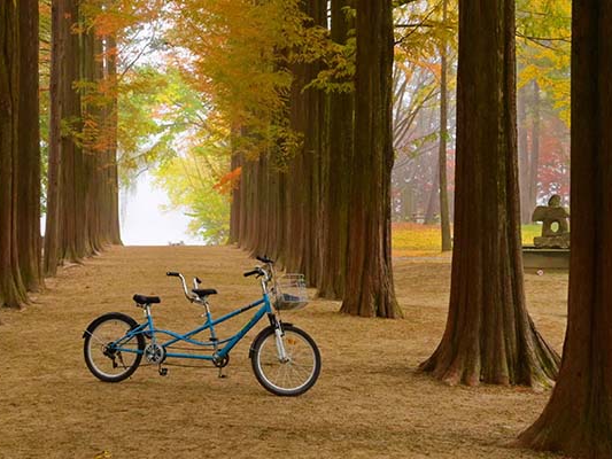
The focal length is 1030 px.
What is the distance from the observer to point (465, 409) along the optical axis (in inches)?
342

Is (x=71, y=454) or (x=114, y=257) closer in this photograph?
(x=71, y=454)

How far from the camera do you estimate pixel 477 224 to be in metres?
10.4

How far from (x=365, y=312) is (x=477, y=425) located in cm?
786

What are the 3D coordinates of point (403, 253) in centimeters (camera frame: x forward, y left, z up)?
(3647, -337, -82)

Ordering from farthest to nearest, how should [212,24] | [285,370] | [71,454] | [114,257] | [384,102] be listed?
[114,257] > [212,24] > [384,102] > [285,370] > [71,454]

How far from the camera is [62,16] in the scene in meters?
24.5

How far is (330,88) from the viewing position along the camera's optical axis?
17.3 meters

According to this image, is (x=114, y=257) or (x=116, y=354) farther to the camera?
(x=114, y=257)

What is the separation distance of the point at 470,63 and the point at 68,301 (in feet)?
34.7

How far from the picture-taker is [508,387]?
32.5ft

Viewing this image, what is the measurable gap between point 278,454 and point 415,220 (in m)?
59.4

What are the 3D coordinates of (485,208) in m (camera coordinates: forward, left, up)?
(10.41, -1.75, 0.21)

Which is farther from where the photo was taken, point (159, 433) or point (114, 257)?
point (114, 257)

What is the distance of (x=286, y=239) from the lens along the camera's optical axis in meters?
27.6

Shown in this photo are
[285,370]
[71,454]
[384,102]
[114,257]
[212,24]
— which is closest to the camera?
[71,454]

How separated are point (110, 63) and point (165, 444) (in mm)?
36063

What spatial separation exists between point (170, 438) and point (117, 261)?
27512mm

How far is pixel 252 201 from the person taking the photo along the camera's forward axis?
4035cm

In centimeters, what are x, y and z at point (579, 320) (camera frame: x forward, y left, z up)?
(715, -182, -61)

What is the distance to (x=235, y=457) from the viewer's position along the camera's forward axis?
261 inches

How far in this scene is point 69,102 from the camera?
96.3 feet

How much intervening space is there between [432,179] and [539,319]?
5782 cm
